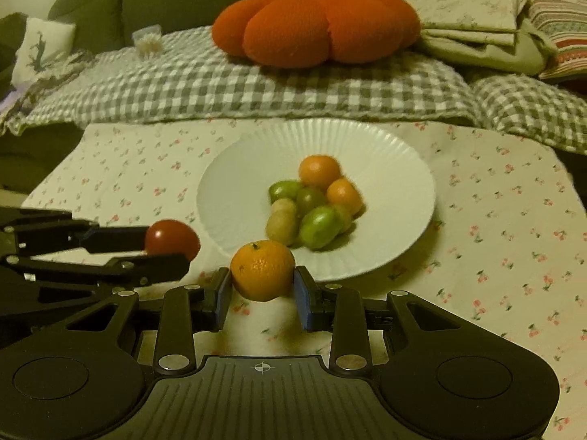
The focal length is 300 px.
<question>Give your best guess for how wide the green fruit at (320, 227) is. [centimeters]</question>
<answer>3.2 cm, roughly.</answer>
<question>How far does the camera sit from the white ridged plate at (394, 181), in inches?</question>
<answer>It's roughly 10.3 in from the lens.</answer>
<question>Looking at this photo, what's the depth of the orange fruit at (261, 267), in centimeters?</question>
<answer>It's about 13.3 cm away.</answer>
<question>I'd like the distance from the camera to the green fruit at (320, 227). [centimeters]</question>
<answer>21.1 cm or so.</answer>
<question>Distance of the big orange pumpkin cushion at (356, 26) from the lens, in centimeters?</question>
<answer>Looks like 34.6 cm.</answer>
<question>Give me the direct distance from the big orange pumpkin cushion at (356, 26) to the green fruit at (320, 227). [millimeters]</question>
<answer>301 mm or so.</answer>
